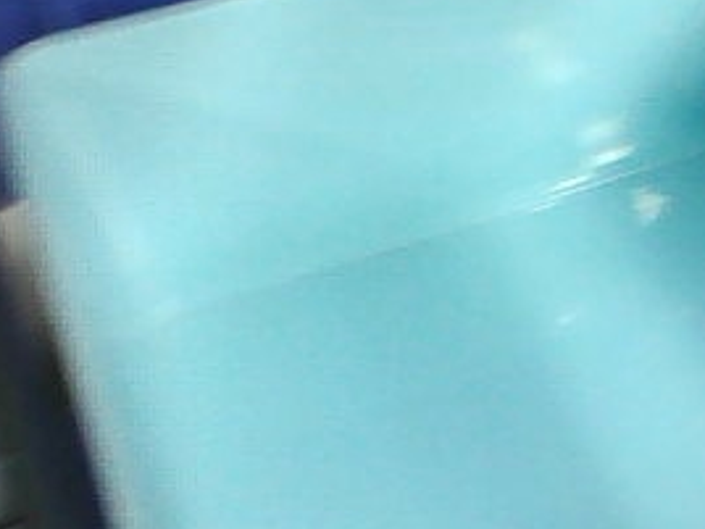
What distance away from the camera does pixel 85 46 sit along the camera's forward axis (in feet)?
1.081

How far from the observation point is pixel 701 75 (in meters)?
0.370

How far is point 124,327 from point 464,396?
0.324 feet

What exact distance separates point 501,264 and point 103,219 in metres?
0.113

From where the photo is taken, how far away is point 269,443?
359 mm

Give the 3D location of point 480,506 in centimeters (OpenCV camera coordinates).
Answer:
(3.2, 6.2, 32.8)

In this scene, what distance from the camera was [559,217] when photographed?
1.265 feet

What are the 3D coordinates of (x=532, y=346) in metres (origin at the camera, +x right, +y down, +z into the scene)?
(0.050, 0.023, 0.361)

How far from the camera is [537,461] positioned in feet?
1.098

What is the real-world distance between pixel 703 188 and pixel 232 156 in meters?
0.143

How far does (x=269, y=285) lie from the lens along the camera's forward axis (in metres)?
0.388

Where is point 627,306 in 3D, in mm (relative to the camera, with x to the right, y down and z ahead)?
(79, 12, 366)

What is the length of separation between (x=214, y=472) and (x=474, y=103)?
12.4 centimetres

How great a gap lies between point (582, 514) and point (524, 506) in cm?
1.5

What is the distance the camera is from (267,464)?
0.355 meters

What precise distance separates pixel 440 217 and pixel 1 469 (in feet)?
0.448

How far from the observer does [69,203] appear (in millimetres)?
327

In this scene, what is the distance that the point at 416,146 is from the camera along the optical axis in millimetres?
369
